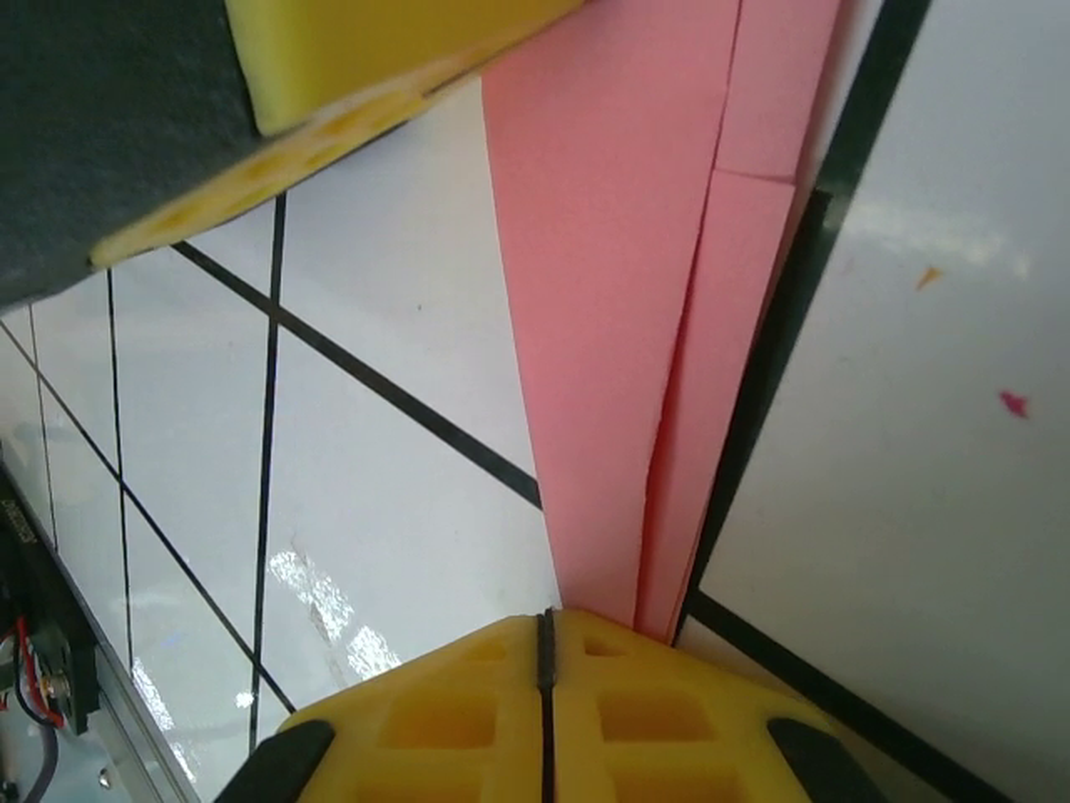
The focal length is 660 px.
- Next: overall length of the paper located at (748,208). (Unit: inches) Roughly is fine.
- About 2 in
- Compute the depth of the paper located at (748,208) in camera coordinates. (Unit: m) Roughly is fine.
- About 0.06 m
